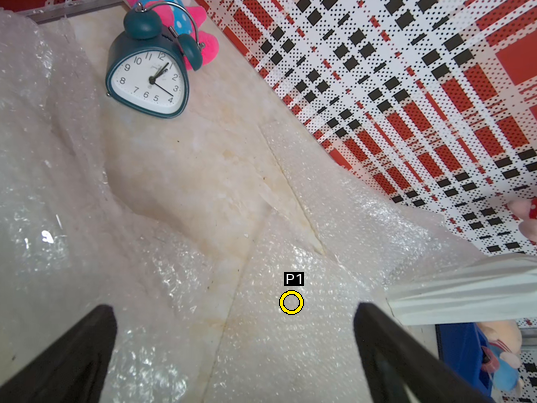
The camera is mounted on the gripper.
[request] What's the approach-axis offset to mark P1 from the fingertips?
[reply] 15.8 centimetres in the pointing direction.
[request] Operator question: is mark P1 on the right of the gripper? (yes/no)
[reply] yes
